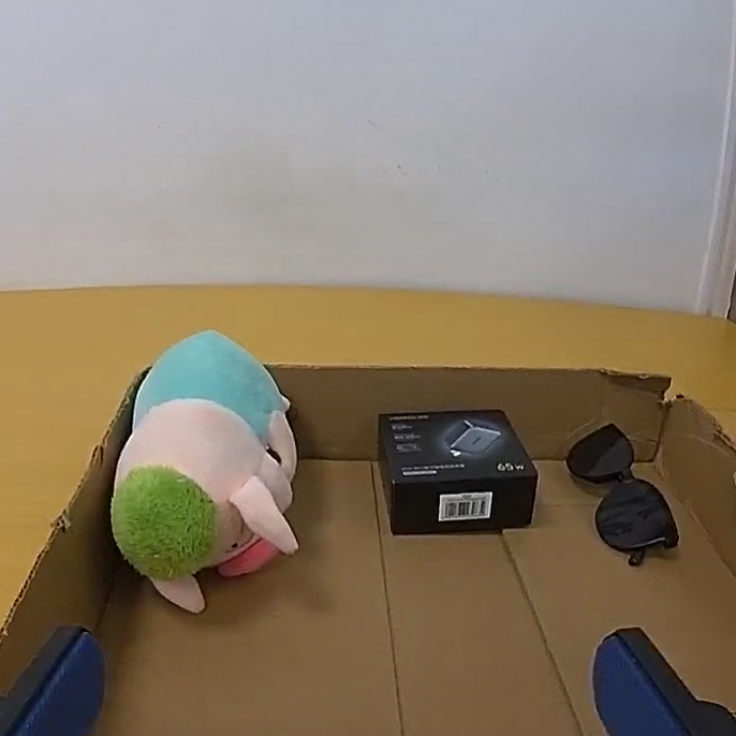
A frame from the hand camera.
Is the black carton @ x=456, y=472 over 9.2 inches across? (Y/N)
N.

Which way must the black carton @ x=456, y=472 move to reach the pastel plush @ x=204, y=475, left or right?
Left.

